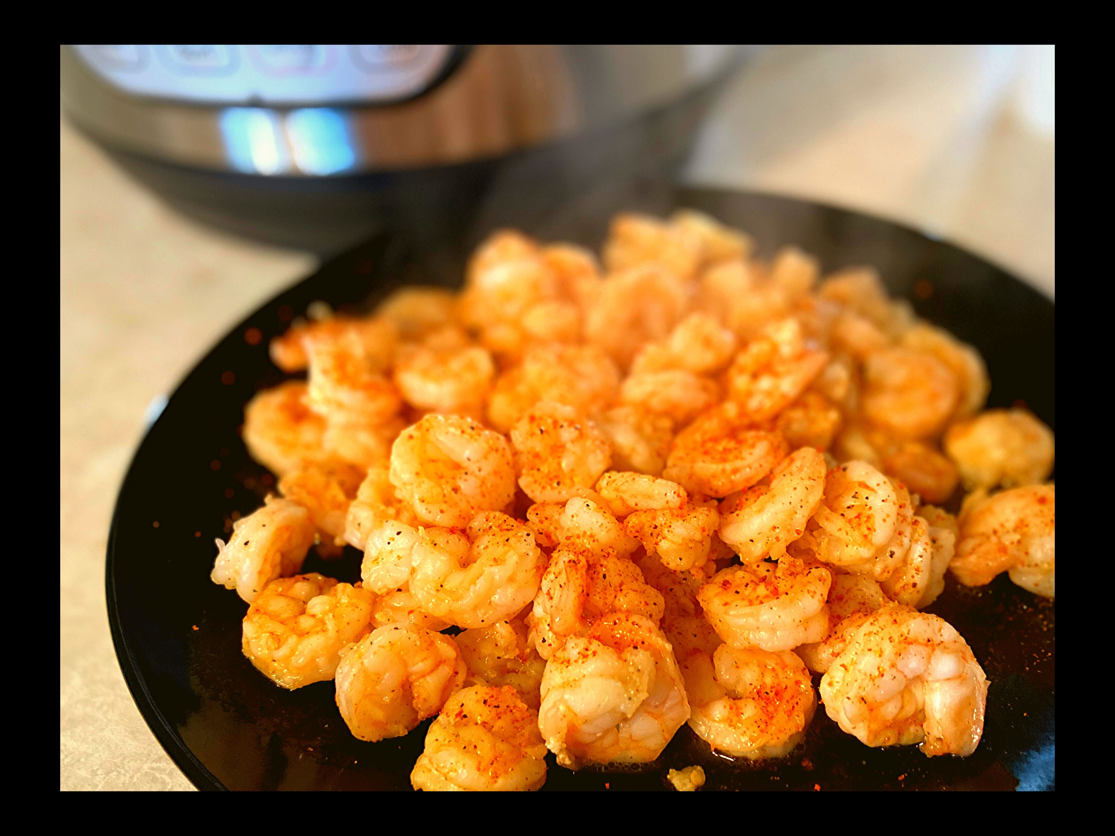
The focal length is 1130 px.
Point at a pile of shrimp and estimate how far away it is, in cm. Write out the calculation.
Position in the image: (634, 505)
Endpoints: (219, 545), (1048, 498)
Span in pixels = sqrt((1048 - 219)^2 + (545 - 498)^2) = 830 px
Physical span ≈ 22.7 cm
Depth = focal length * physical span / span in pixels = 1130 * 22.7 / 830 = 30.9 cm
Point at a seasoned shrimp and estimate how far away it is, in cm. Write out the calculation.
Position in the image: (908, 685)
Endpoints: (836, 657), (983, 714)
Span in pixels = sqrt((983 - 836)^2 + (714 - 657)^2) = 158 px
Physical span ≈ 3.9 cm
Depth = focal length * physical span / span in pixels = 1130 * 3.9 / 158 = 27.9 cm
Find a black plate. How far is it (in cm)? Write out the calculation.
Position in the image: (307, 719)
Endpoints: (106, 579), (1049, 425)
Span in pixels = sqrt((1049 - 106)^2 + (579 - 425)^2) = 955 px
Physical span ≈ 26.2 cm
Depth = focal length * physical span / span in pixels = 1130 * 26.2 / 955 = 31.0 cm
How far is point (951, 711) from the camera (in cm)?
27.5
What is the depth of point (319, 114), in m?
0.390
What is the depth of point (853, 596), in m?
0.298
